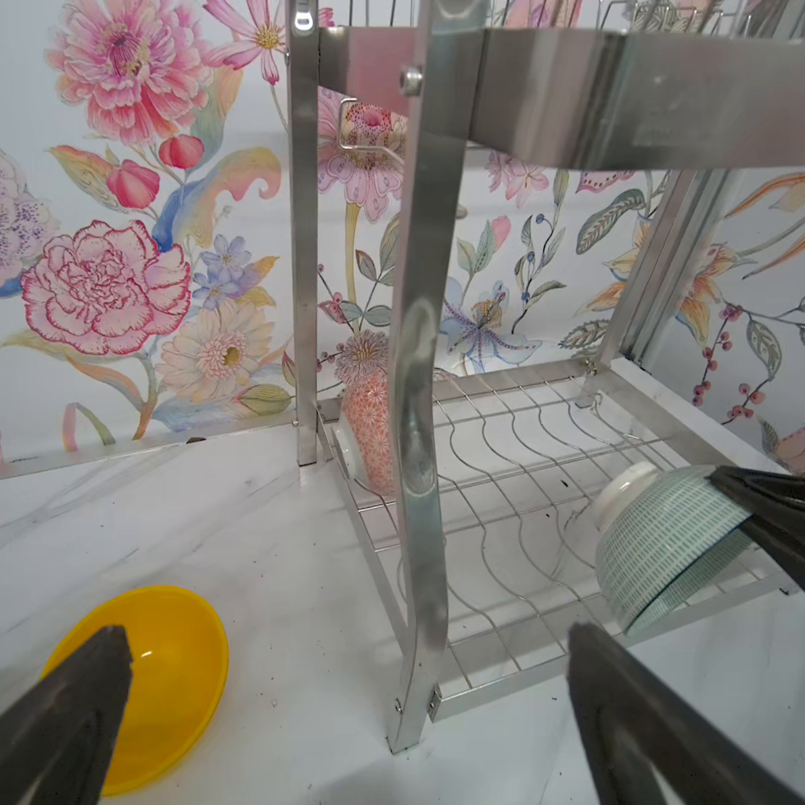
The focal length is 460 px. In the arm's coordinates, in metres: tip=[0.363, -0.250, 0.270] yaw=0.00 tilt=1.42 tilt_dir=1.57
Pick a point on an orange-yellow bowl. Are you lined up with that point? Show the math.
Orange-yellow bowl: at (164, 675)
Spot straight below the gripper: below the picture
Gap right in the picture ≈ -0.112 m
Gap up in the picture ≈ 0.109 m
Picture right, in the arm's axes = (cos(yaw), sin(yaw)) = (cos(0.00), sin(0.00)) = (1.000, 0.000)
Picture up, in the arm's axes = (-sin(yaw), cos(yaw)) = (0.000, 1.000)
Move = gap right * picture right + gap up * picture up = -0.112 * (1.000, 0.000) + 0.109 * (0.000, 1.000) = (-0.112, 0.109) m
Target = tip + move = (0.363, -0.250) + (-0.112, 0.109) = (0.251, -0.141) m
Length of the move = sqrt((-0.112)^2 + 0.109^2) = 0.156 m
Lined up (within 0.02 m)? 0.156 >= 0.02, so no
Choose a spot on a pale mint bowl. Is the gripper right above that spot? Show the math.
Pale mint bowl: at (669, 542)
Spot straight below the gripper: below the picture
Gap right in the picture ≈ 0.164 m
Gap up in the picture ≈ 0.095 m
Picture right, in the arm's axes = (cos(yaw), sin(yaw)) = (cos(0.00), sin(0.00)) = (1.000, 0.000)
Picture up, in the arm's axes = (-sin(yaw), cos(yaw)) = (0.000, 1.000)
Move = gap right * picture right + gap up * picture up = 0.164 * (1.000, 0.000) + 0.095 * (0.000, 1.000) = (0.164, 0.095) m
Target = tip + move = (0.363, -0.250) + (0.164, 0.095) = (0.527, -0.155) m
Length of the move = sqrt(0.164^2 + 0.095^2) = 0.190 m
Lined up (within 0.02 m)? 0.190 >= 0.02, so no
